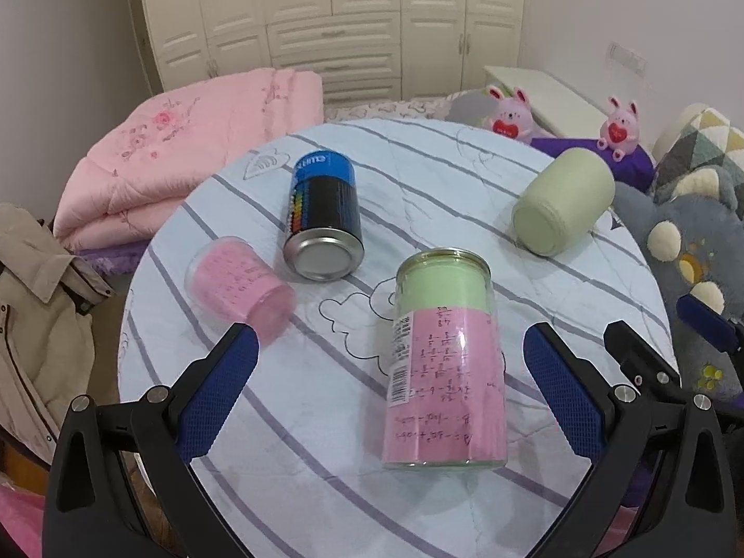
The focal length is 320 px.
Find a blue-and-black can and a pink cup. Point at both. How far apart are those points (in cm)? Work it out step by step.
Blue-and-black can: pixel (324, 249), depth ≈ 23.7 cm
Pink cup: pixel (229, 281), depth ≈ 20.1 cm
Gap in the image plane ≈ 6.6 cm
Depth gap = 23.7 - 20.1 = 3.6 cm
Distance = √(gap in the image plane² + depth gap²) = √(6.6² + 3.6²) = 7.5 cm
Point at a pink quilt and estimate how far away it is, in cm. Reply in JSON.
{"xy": [182, 135], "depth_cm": 83.9}
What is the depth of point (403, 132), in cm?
44.4
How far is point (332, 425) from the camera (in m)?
0.18
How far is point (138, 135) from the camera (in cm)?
82.0
